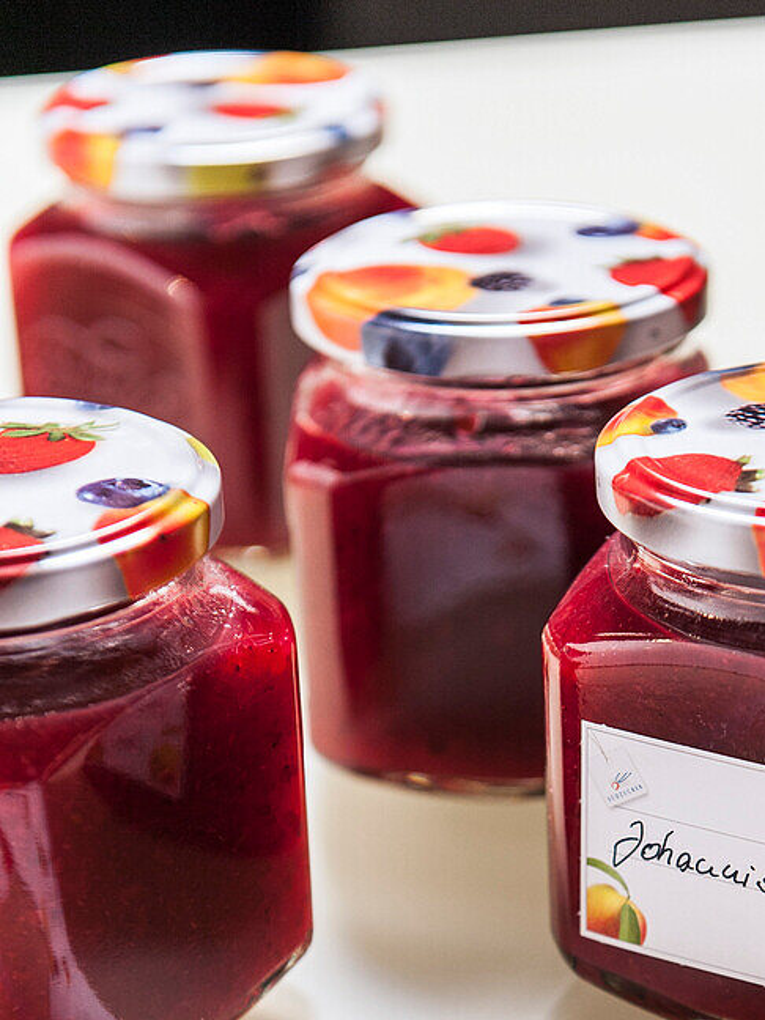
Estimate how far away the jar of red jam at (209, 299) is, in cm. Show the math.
Edges: (227, 52), (227, 545)
True span ≈ 8.3 cm
Apparent span = 545 − 52 = 493 px
Focal length ≈ 4200 px
Distance from the camera = focal length × true span / apparent span = 4200 × 8.3 / 493 = 70.7 cm
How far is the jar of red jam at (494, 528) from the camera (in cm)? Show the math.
Edges: (494, 202), (494, 792)
True span ≈ 8.9 cm
Apparent span = 792 − 202 = 590 px
Distance from the camera = focal length × true span / apparent span = 4200 × 8.9 / 590 = 63.4 cm
